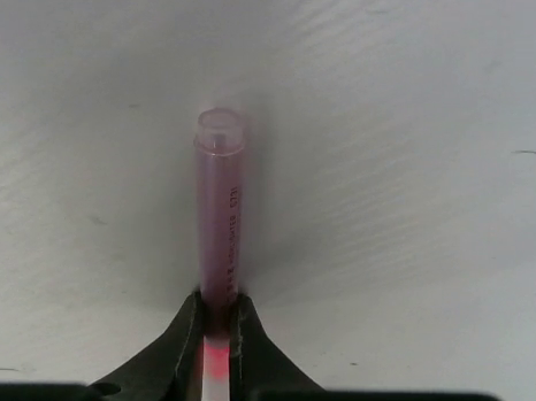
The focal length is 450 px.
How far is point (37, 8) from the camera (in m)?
0.08
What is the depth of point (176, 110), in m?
0.10
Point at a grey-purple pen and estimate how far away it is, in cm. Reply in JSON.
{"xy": [220, 135], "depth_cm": 9.9}
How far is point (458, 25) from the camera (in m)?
0.09
